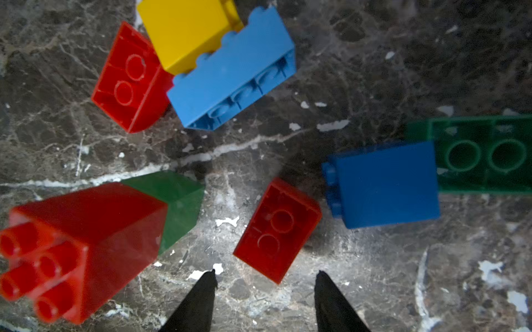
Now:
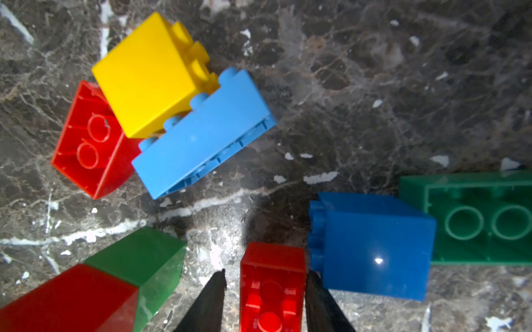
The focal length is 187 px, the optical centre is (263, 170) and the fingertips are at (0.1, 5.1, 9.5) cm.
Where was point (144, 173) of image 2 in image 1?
[177, 102]
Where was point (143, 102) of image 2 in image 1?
[180, 36]
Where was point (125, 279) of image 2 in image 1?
[154, 196]
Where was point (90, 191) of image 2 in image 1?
[125, 125]
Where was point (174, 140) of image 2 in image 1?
[205, 72]
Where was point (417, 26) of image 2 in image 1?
out of view
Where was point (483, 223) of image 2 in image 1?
[480, 155]
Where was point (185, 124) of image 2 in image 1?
[216, 57]
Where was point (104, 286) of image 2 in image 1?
[139, 199]
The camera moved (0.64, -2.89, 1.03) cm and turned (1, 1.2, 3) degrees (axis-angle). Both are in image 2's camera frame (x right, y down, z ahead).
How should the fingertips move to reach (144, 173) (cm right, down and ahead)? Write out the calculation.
In image 1: (177, 102)
Lens distortion: small
Without the rotation = (177, 102) rotated by (-1, -1.2, -3) degrees = (169, 110)
Shift in y = 110 - 173 = -63 px
Pixels from centre = 110 - 170 = -60 px
Depth = (focal length × move down - pixels from centre × move ahead) / shift = (187 × (-2.89) - (-60) × 1.03) / (-63) = (-540.43 - (-61.8)) / (-63) = -478.63 / (-63) = 7.6 cm
Right of the camera = (x - centre x) × depth / focal length = (144 - 263) × 7.6 / 187 = -4.8 cm
Down from the camera = (y - centre y) × depth / focal length = (173 - 170) × 7.6 / 187 = 0.1 cm
Offset = (right, down, depth) - fingertips = (-4.8, 0.1, 7.6) - (0.1, 5.1, 9.5) = (-4.9, -5.0, -1.9) cm
Would the fingertips close on that exact spot? no
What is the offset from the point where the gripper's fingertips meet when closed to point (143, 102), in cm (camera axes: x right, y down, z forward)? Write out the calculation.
In image 1: (180, 36)
Lens distortion: small, but non-square pixels can throw off triangulation
Estimated depth ≈ 7.8 cm
Right of the camera ≈ -5.1 cm
Down from the camera ≈ -2.7 cm
Offset = (right, down, depth) - fingertips = (-5.1, -2.7, 7.8) - (0.1, 5.1, 9.5) = (-5.2, -7.8, -1.7) cm
Would the fingertips close on that exact spot? no
